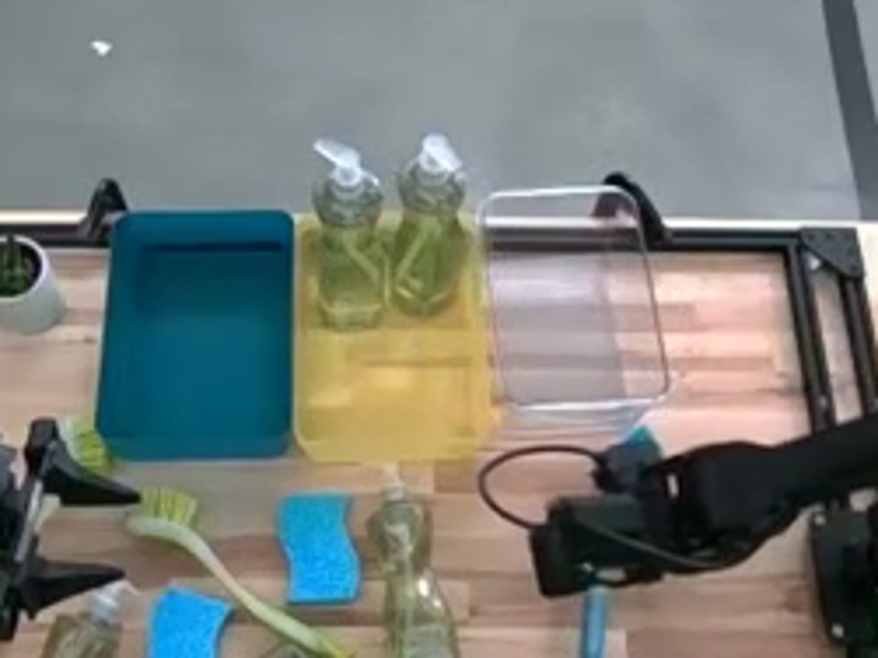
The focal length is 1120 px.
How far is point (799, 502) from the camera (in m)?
0.767
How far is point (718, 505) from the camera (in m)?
0.783
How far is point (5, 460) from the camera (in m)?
0.832
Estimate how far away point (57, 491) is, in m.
0.920
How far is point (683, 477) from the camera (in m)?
0.808
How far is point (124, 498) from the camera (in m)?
0.910
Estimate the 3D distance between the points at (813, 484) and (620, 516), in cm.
14.2
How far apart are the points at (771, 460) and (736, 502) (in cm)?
3.7
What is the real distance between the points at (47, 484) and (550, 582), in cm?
42.7
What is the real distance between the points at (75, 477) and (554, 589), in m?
0.408
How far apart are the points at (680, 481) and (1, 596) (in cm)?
50.1
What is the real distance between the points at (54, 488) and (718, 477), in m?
0.525
